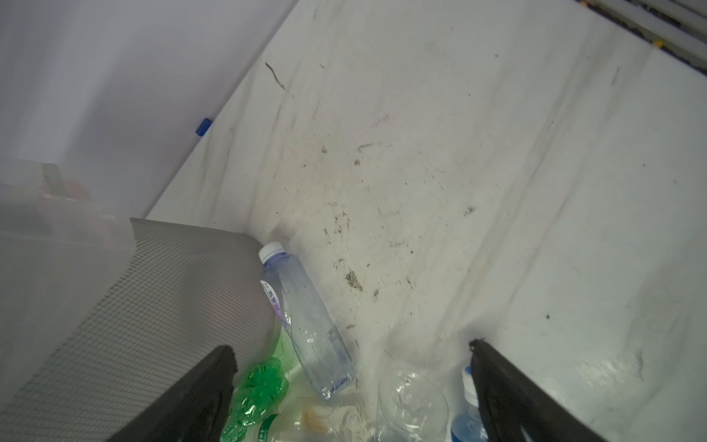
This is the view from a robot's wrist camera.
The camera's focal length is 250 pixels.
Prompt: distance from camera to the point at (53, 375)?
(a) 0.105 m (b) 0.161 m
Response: b

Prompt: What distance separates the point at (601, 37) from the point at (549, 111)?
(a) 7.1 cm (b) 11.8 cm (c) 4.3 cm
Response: a

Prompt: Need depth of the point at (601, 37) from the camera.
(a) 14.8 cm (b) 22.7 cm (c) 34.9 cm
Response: b

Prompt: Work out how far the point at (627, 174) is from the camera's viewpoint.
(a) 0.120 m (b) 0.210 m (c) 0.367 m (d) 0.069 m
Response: b

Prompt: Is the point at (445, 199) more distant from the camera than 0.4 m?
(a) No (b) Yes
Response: a

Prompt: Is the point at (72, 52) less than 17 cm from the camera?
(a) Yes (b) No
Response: b

